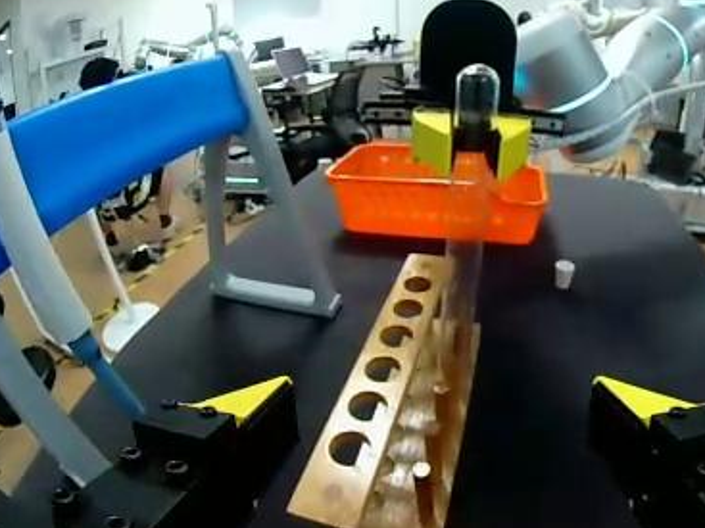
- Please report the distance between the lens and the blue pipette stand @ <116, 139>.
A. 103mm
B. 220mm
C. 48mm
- B.
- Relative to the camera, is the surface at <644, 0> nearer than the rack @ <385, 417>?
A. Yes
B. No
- B.
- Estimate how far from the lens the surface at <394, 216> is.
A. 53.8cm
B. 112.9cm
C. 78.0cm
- A.
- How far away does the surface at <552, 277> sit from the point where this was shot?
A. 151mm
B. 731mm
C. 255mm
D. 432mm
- D.
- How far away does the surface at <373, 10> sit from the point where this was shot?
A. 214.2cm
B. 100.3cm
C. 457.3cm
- C.
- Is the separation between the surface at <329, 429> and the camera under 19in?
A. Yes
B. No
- A.
